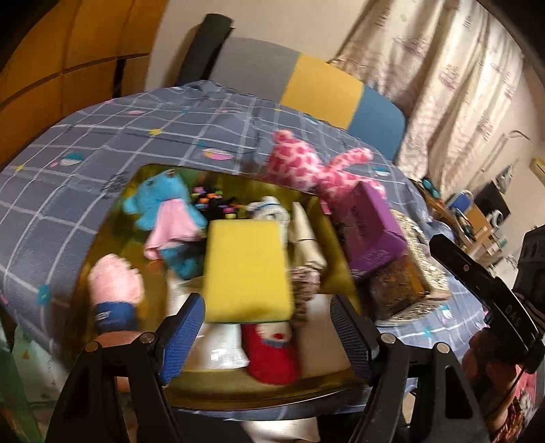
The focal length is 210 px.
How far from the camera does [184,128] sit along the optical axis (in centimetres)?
44.9

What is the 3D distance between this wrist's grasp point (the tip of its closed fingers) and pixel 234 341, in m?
0.08

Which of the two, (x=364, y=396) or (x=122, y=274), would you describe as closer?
(x=122, y=274)

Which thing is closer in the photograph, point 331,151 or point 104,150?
point 104,150

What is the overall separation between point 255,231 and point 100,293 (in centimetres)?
15.8

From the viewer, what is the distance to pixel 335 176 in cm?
33.8

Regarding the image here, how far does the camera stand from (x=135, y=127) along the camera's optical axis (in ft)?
1.28

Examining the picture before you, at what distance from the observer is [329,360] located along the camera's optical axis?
0.611 feet

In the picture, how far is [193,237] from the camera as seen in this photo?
224 millimetres

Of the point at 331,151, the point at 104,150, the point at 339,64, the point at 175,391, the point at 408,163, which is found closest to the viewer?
the point at 175,391

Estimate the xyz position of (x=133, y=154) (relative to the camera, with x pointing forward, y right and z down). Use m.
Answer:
(0.327, -0.263, -0.165)

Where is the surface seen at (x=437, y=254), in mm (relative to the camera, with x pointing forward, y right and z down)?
(124, 132, 12)

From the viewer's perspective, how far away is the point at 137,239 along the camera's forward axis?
0.741 feet

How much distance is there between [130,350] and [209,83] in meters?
1.08

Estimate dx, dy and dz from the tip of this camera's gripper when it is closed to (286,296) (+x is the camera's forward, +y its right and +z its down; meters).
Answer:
(0.035, 0.016, 0.012)

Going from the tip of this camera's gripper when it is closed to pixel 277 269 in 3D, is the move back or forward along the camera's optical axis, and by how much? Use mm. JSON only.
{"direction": "forward", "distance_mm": 50}

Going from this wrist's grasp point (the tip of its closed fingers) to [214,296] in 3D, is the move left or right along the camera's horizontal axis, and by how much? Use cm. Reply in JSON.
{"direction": "left", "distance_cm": 4.1}

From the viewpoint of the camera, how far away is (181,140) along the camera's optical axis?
40.4 centimetres

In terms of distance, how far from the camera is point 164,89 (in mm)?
608

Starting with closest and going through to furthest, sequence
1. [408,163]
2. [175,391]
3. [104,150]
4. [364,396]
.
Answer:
[175,391] → [364,396] → [104,150] → [408,163]

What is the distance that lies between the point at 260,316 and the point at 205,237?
125mm

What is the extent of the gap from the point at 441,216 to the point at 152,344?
1713mm

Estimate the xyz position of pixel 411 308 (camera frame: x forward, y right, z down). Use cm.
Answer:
(21.2, 18.6, 9.0)

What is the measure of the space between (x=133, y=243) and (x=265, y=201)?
7.49 inches

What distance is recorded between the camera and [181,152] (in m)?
0.38

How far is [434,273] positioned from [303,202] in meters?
0.23

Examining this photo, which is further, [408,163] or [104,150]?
[408,163]
